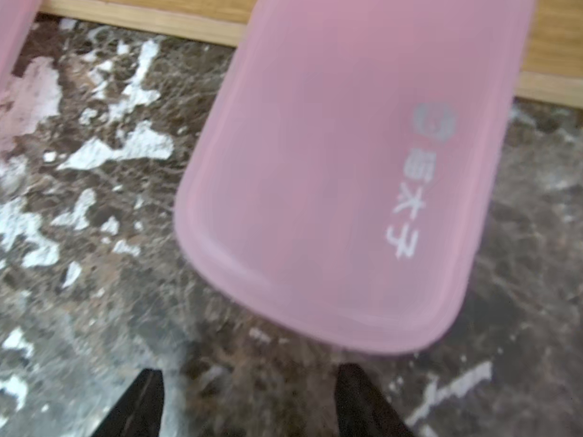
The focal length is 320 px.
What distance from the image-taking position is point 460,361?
0.377 feet

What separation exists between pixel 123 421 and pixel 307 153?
7.6 cm

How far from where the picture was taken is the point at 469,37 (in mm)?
96

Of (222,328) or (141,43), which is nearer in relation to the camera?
(222,328)

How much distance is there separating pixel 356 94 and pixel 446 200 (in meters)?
0.035

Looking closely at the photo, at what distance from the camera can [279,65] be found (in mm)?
91

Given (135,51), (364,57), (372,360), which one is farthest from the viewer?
(135,51)

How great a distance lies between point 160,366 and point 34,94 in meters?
0.125

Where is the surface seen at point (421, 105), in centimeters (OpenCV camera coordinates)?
(3.4, -2.8, 9.1)

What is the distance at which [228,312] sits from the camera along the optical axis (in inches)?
4.47

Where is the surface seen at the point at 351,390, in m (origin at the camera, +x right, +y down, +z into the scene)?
(0.015, 0.042, 0.088)

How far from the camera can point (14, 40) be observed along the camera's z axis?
0.104m

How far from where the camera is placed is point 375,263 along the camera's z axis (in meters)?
0.081

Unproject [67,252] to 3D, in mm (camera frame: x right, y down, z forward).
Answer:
(-89, 13, 114)

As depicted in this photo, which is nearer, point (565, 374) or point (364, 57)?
point (364, 57)

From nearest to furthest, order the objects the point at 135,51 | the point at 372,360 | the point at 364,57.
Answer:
the point at 364,57
the point at 372,360
the point at 135,51

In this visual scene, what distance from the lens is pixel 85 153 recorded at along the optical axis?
12.3cm

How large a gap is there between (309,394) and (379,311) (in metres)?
0.048

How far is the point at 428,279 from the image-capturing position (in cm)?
8.1

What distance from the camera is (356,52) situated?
0.093 m

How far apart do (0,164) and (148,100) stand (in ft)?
0.230

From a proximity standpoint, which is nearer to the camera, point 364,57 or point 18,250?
point 364,57

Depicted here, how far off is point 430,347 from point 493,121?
0.223 ft
